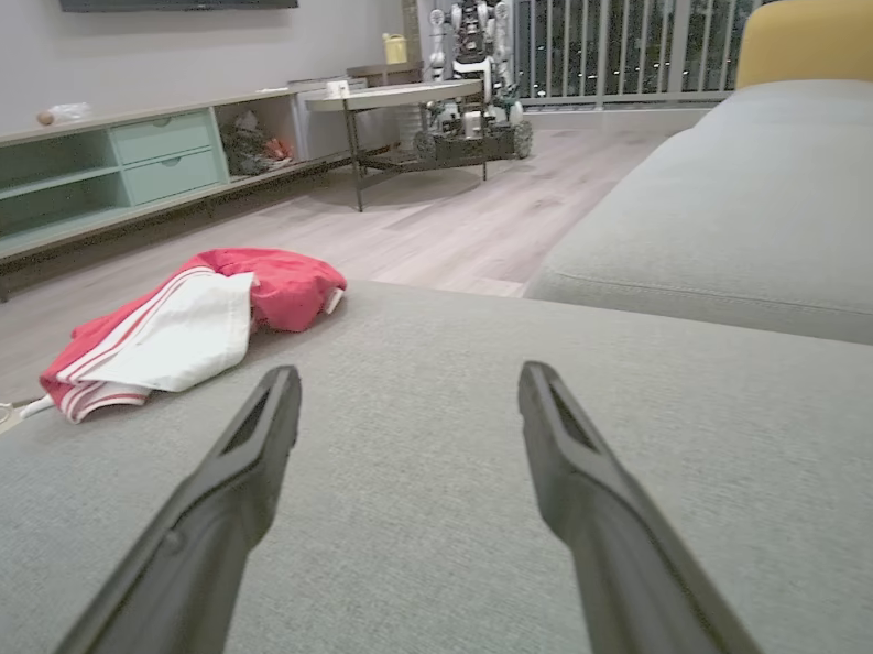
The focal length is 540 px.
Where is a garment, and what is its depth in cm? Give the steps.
Location: (152, 348)
Opposite edges: (47, 395), (315, 259)
Apparent size = √((315 − 47)² + (395 − 259)²) = 301 px
Actual size ≈ 24.4 cm
Depth = focal length × actual size / apparent size = 540 × 24.4 / 301 = 43.8 cm
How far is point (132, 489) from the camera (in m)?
0.336
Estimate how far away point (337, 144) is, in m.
2.930
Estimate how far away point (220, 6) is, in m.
2.525
